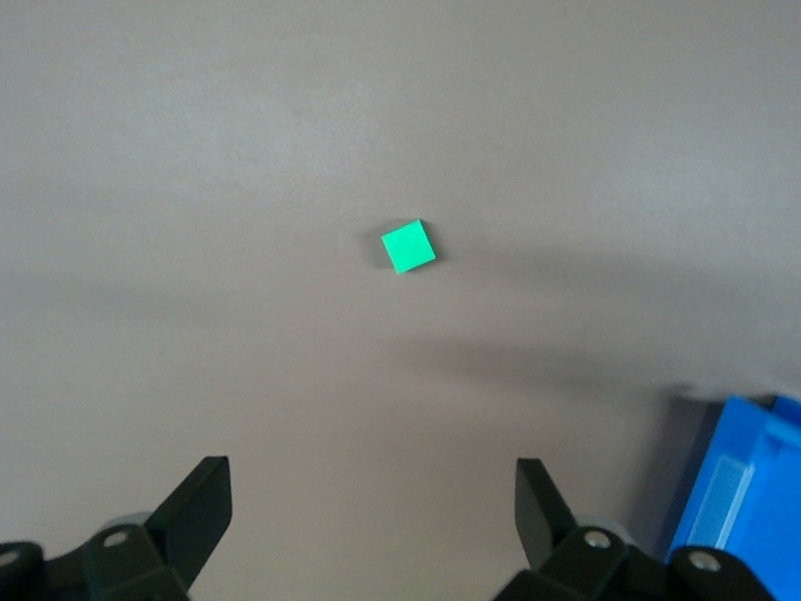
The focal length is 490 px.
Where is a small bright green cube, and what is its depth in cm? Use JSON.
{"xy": [407, 244], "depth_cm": 42.2}
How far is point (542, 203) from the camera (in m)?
0.42
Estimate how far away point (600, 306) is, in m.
0.44
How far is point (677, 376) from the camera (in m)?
0.45
